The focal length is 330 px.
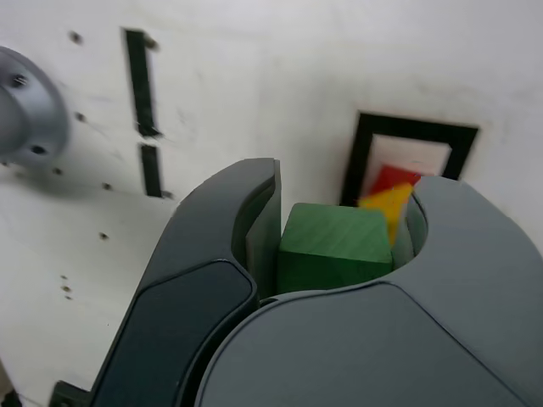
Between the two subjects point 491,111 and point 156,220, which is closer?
point 491,111

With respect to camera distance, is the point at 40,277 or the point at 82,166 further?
the point at 40,277

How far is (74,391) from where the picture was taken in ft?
1.697

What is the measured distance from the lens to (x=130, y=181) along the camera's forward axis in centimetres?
32.4

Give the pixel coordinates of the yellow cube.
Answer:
[388, 204]

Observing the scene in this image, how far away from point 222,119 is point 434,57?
0.167m

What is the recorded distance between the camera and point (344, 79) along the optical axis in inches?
9.84

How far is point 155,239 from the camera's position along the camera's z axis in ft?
1.176

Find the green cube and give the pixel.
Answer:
[333,246]

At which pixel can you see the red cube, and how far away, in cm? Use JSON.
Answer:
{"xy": [392, 177], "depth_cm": 28.3}

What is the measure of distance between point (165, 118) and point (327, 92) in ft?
0.455

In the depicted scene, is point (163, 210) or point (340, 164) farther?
point (163, 210)

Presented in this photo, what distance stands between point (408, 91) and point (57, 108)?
29.4 centimetres

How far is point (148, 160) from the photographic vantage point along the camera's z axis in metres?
0.310

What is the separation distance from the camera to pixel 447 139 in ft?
0.859

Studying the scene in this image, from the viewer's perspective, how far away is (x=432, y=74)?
0.784ft

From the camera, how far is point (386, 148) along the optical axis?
0.894ft

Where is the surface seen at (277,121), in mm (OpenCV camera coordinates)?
(7, -68, 274)

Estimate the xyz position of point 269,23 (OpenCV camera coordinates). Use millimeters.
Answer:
(0, -130, 237)

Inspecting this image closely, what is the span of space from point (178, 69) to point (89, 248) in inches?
9.37
